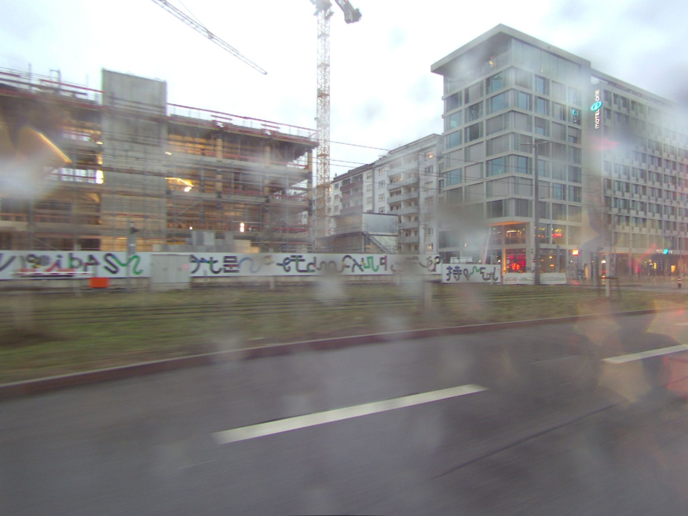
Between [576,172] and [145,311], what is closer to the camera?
[145,311]

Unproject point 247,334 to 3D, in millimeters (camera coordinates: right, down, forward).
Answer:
(-1930, 1467, 8421)

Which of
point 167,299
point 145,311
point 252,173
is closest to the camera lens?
point 145,311

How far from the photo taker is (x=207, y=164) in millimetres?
45227

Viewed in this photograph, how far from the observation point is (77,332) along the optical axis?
8797 mm

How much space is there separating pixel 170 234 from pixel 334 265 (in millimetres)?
16607

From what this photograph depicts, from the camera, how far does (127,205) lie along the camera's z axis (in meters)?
40.5

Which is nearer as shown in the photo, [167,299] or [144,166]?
[167,299]

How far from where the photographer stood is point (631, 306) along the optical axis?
13225mm

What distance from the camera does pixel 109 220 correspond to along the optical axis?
39.7m

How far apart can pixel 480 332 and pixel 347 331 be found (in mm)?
2834

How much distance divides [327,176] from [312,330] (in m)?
65.5

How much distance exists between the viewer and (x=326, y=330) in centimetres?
835

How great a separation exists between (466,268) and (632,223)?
154 feet

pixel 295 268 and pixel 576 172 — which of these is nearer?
pixel 295 268

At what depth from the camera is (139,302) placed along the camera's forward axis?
17.3m

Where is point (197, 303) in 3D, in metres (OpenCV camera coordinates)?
(-5.81, 1.74, 16.67)

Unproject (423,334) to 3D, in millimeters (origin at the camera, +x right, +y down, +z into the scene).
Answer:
(1624, 1504, 8642)

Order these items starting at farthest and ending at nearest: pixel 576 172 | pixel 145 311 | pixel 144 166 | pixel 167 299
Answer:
pixel 576 172, pixel 144 166, pixel 167 299, pixel 145 311

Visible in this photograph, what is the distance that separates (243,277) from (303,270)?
5.64 metres

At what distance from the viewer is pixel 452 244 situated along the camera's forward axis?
77.1 metres

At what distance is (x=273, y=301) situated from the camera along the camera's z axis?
1763cm

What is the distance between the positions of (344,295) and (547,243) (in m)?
55.1
